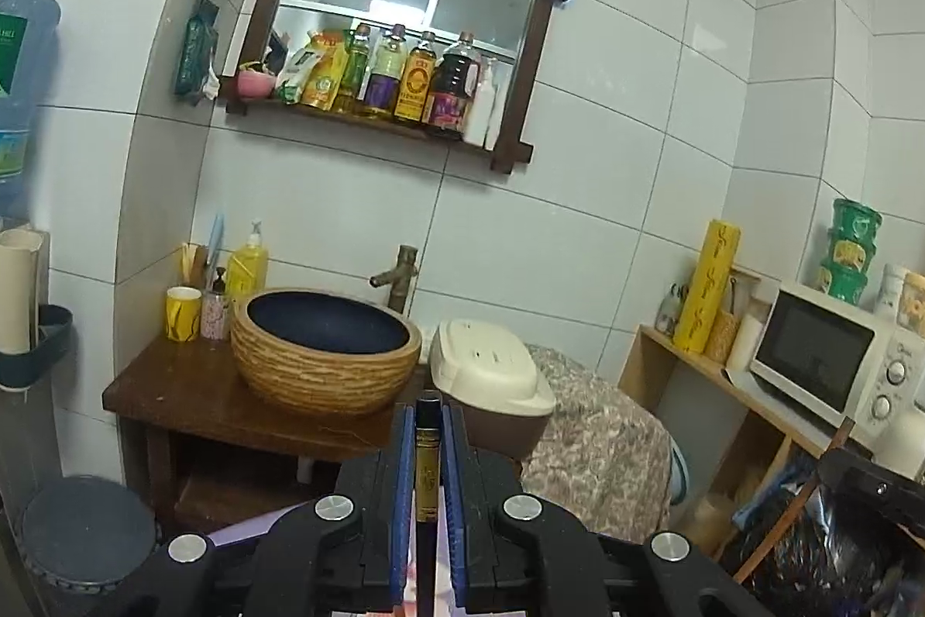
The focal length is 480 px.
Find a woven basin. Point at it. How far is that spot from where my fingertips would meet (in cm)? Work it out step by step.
Where the fingertips would meet: at (427, 419), depth ≈ 13.1 cm
Woven basin: at (312, 350), depth ≈ 76.5 cm
Ahead = object depth − fingertip depth = 76.5 − 13.1 = 63.4 cm
Right of the fingertips ≈ -19.1 cm
Down from the fingertips ≈ 5.7 cm
Distance = √(ahead² + right² + down²) = √(63.4² + (-19.1)² + 5.7²) = 66.5 cm
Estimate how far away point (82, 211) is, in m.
0.659
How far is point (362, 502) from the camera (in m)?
0.081
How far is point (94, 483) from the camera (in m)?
0.750
